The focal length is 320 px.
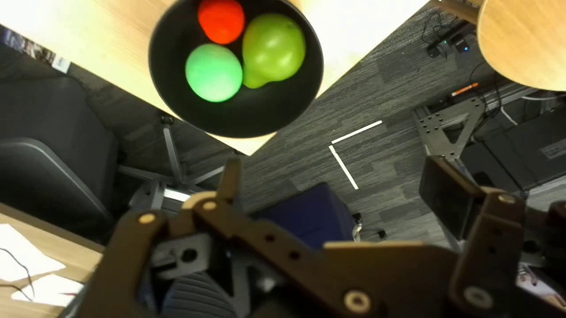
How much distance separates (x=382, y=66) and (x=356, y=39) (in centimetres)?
98.4

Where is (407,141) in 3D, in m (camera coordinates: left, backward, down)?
(-0.592, -1.557, -0.092)

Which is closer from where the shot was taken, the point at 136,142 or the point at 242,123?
the point at 242,123

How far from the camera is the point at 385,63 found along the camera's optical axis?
127.1 cm

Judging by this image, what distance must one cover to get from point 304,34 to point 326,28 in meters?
0.04

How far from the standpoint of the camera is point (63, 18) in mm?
330

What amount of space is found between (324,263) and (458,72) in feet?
4.81

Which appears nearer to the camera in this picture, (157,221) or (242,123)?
(157,221)

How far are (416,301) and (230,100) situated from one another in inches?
13.77

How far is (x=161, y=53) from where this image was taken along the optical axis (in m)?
0.32

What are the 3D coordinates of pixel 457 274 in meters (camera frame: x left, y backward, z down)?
(-0.040, -0.075, 0.027)

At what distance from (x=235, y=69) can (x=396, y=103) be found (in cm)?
119.3

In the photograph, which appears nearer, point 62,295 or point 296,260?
point 296,260

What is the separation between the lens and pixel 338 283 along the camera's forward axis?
0.07 meters

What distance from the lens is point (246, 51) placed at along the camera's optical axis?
0.34m

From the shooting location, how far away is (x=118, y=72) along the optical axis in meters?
0.38

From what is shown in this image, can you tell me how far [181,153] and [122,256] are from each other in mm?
1440

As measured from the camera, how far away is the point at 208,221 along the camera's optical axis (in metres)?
0.10

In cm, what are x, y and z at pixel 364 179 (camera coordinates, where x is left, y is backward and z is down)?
(-43.1, -173.6, 10.1)

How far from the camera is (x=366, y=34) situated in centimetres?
37.5

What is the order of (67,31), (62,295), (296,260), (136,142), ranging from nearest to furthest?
1. (296,260)
2. (67,31)
3. (62,295)
4. (136,142)

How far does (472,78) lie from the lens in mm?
1330

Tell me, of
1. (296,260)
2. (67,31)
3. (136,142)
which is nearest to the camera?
(296,260)
